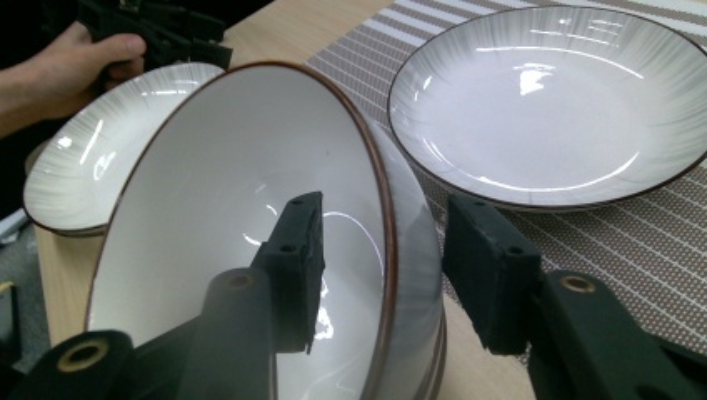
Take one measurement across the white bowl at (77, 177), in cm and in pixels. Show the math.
Physical span ≈ 17.1 cm
Opposite edges: (45, 227), (164, 67)
Span in pixels = sqrt((164 - 45)^2 + (227 - 67)^2) = 199 px
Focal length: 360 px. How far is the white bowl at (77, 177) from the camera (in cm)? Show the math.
Depth = focal length * physical span / span in pixels = 360 * 17.1 / 199 = 30.9 cm
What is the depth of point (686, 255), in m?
0.174
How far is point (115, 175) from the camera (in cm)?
31.1
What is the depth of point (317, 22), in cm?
40.1
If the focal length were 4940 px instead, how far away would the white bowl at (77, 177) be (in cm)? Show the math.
Depth = focal length * physical span / span in pixels = 4940 * 17.1 / 199 = 424.5 cm
